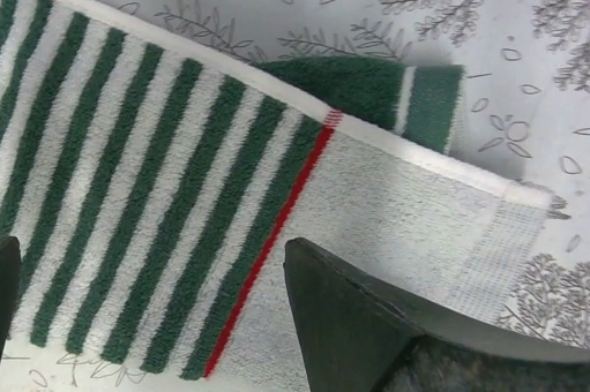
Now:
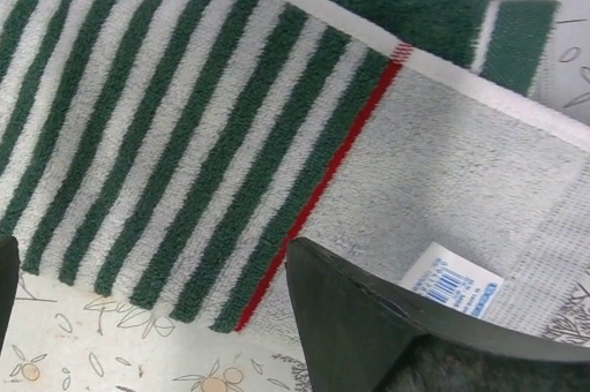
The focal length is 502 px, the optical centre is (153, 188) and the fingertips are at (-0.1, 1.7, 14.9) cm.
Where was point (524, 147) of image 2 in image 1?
[446, 197]
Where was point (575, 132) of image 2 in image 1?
[487, 181]
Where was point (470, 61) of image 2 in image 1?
[393, 124]
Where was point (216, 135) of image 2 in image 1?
[170, 198]
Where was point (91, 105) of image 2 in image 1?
[49, 177]
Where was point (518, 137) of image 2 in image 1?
[440, 190]
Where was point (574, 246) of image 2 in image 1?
[495, 279]
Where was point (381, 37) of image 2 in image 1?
[313, 105]
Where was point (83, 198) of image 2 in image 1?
[48, 264]
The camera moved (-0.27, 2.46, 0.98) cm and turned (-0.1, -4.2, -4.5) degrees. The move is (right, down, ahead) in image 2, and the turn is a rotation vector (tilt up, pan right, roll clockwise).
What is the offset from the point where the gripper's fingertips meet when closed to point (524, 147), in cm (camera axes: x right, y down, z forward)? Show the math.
In image 1: (446, 197)
Lens distortion: small
With the camera's turn undone = (446, 197) rotated by (0.1, 4.2, 4.5) degrees = (496, 222)
Disparity in y = 222 − 147 = 75 px
Pixels from centre = 222 − 188 = 34 px
Depth = (focal length × move down − pixels from centre × move ahead) ÷ disparity = (502 × 2.46 − 34 × 0.98) ÷ 75 = (1234.92 − 33.32) ÷ 75 = 1201.6 ÷ 75 = 16.0 cm
Right of the camera ≈ 12.0 cm
Down from the camera ≈ -1.3 cm
Offset = (right, down, depth) − fingertips = (12.0, -1.3, 16.0) − (-0.1, 1.7, 14.9) = (12.1, -3.0, 1.1) cm
Between the fingers? no
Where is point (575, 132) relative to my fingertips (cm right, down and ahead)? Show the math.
In image 1: (487, 181)
Lens distortion: small
With the camera's turn undone = (487, 181) rotated by (0.1, 4.2, 4.5) degrees = (542, 209)
Disparity in y = 209 − 132 = 77 px
Pixels from centre = 209 − 188 = 21 px
Depth = (focal length × move down − pixels from centre × move ahead) ÷ disparity = (502 × 2.46 − 21 × 0.98) ÷ 77 = (1234.92 − 20.58) ÷ 77 = 1214.34 ÷ 77 = 15.8 cm
Right of the camera ≈ 13.5 cm
Down from the camera ≈ -1.8 cm
Offset = (right, down, depth) − fingertips = (13.5, -1.8, 15.8) − (-0.1, 1.7, 14.9) = (13.6, -3.5, 0.9) cm
Between the fingers? no
